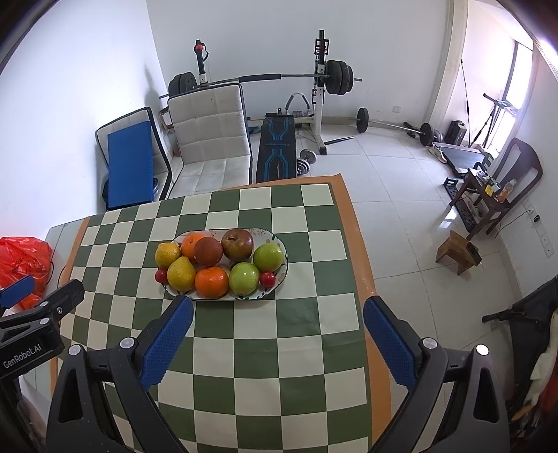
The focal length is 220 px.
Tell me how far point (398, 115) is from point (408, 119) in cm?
16.5

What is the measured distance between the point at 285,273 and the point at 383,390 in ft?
0.98

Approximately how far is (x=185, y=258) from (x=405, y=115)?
274.2cm

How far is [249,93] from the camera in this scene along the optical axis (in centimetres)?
174.1

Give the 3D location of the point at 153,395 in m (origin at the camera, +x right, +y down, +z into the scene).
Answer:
(-0.239, 0.309, 0.280)

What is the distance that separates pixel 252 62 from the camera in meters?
1.45

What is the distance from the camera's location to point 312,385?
0.985 feet

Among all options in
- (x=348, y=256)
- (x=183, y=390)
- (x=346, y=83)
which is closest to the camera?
(x=183, y=390)

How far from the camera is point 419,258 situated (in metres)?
1.19

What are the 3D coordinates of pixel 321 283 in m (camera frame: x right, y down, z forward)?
(0.087, 0.092, 0.405)

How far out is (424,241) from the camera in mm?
1252

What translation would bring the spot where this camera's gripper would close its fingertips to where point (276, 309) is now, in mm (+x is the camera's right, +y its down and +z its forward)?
(-2, 99, 252)

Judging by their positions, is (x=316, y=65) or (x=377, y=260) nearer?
(x=377, y=260)

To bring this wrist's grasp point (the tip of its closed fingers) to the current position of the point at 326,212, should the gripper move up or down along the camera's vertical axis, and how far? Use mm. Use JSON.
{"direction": "up", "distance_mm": 94}

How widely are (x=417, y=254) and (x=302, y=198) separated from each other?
1118mm

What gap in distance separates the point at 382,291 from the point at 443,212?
0.98 metres

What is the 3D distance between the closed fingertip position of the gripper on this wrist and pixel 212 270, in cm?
26.9

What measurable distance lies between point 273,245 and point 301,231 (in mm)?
107

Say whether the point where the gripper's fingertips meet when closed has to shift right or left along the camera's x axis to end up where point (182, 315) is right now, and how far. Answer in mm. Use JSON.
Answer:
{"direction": "left", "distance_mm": 50}

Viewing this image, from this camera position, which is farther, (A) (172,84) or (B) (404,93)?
(B) (404,93)

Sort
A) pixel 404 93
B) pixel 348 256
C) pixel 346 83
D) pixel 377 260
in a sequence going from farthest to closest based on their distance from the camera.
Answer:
1. pixel 404 93
2. pixel 346 83
3. pixel 377 260
4. pixel 348 256

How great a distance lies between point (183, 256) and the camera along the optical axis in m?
0.39

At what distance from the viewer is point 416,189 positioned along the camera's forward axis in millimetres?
1525

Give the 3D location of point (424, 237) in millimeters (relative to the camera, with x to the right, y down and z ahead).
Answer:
(1051, 7, 1268)

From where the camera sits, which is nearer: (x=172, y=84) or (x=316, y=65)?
(x=172, y=84)

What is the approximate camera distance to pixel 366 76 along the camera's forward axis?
5.199 feet

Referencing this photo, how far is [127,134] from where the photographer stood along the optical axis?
0.82 metres
